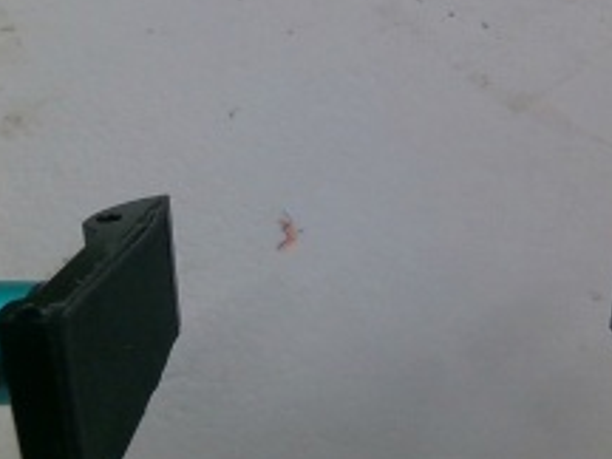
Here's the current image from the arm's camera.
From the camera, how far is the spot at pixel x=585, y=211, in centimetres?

Roughly 18.0 cm.

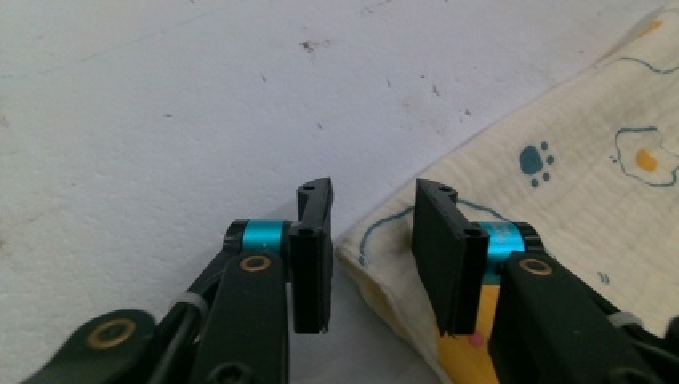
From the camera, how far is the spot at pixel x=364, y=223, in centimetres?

Roughly 9.7 cm.

